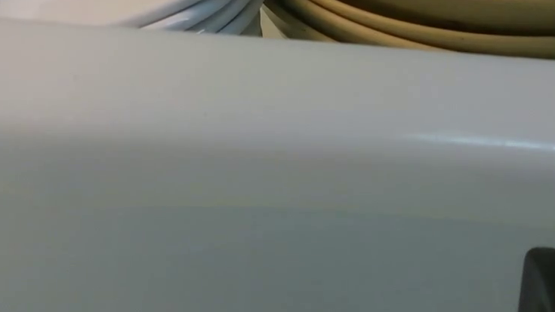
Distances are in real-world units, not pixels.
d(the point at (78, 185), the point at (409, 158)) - 7 cm.
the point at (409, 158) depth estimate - 14 cm.
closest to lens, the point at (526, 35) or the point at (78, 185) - The point at (78, 185).
